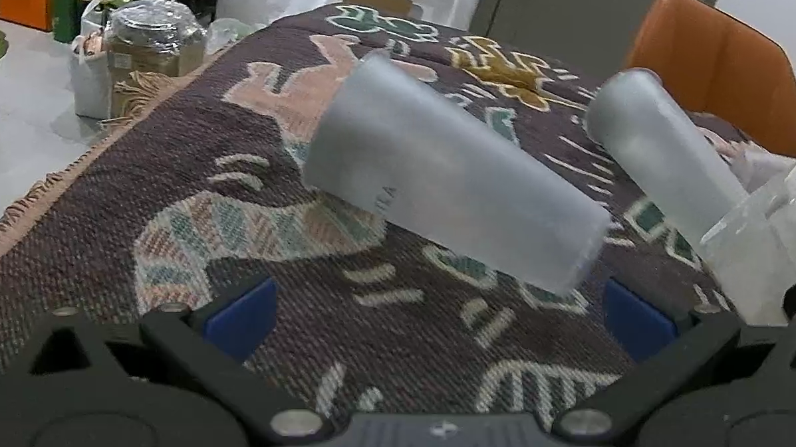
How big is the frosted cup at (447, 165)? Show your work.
Physical size ≈ 14.9 cm
Edge pixels: (324, 111), (604, 235)
Size in pixels = √((604 − 324)² + (235 − 111)²) = 306 px
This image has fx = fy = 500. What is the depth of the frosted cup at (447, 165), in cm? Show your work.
Depth = focal length × physical size / size in pixels = 500 × 14.9 / 306 = 24.3 cm
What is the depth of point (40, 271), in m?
0.161
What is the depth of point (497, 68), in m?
0.505
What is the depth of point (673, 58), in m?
0.819
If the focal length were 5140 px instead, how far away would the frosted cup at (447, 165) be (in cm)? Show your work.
Depth = focal length × physical size / size in pixels = 5140 × 14.9 / 306 = 250.3 cm
